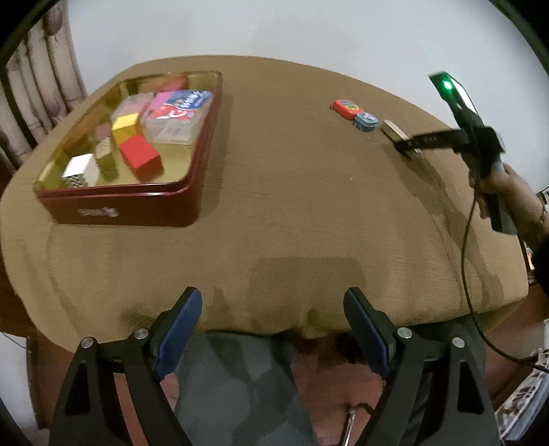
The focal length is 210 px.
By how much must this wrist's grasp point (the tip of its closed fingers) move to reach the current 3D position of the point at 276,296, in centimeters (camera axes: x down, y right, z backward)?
(1.7, 0.4, -3.3)

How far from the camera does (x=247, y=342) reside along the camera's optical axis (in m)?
0.184

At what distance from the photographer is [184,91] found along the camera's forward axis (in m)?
0.221

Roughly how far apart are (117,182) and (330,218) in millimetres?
242

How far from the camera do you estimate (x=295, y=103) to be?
0.309 metres

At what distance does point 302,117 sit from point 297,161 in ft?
0.364

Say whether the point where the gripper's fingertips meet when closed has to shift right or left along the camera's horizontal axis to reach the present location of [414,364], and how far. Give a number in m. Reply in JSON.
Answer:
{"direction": "right", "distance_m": 0.050}

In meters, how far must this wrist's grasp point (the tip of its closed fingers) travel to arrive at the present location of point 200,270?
0.066

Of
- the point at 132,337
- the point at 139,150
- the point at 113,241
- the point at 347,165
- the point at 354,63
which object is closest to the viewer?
the point at 132,337

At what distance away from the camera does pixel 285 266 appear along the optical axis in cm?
17.6

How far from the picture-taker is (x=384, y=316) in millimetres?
77

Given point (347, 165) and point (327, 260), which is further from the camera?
point (347, 165)

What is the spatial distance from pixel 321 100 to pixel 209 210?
310 millimetres

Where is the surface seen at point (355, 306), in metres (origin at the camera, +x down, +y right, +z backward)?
(0.036, 0.041, -0.091)

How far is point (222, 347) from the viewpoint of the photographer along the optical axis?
0.575 feet

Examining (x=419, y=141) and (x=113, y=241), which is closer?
(x=113, y=241)

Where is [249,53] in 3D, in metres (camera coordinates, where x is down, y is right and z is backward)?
(-0.500, -0.059, -0.426)

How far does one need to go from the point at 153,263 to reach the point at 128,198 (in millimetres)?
58

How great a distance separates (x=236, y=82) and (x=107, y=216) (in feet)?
1.109

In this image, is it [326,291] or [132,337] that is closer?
[132,337]

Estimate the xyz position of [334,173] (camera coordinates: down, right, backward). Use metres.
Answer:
(-0.070, 0.076, -0.237)

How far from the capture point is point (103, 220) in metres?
0.151

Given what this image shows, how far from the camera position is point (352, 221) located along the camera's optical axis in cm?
20.8

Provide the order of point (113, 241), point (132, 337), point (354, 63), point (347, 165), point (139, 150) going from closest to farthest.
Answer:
point (132, 337), point (113, 241), point (139, 150), point (347, 165), point (354, 63)

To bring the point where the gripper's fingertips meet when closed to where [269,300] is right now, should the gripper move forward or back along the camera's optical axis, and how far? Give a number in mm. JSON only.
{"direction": "forward", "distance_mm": 31}

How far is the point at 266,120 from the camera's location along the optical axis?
27.0cm

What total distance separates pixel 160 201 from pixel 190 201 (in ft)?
0.081
